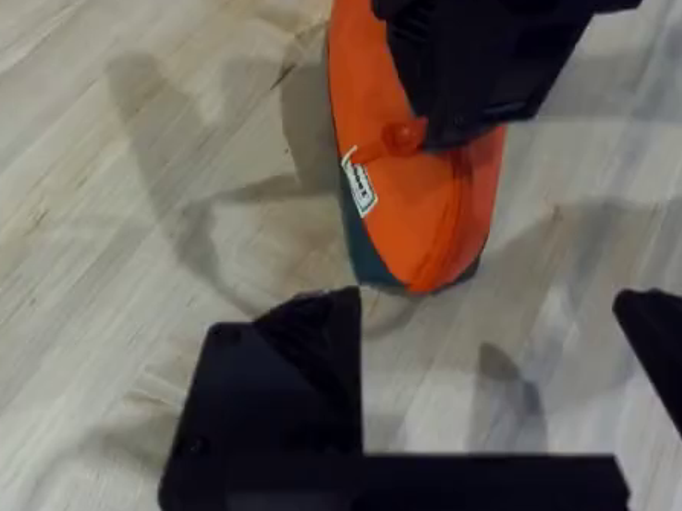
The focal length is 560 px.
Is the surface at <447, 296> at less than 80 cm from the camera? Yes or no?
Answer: yes
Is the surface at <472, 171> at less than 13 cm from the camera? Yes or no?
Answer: no
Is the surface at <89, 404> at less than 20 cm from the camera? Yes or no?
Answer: no
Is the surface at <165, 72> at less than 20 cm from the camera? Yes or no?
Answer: no
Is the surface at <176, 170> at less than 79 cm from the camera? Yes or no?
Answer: yes
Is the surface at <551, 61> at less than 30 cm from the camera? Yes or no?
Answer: yes
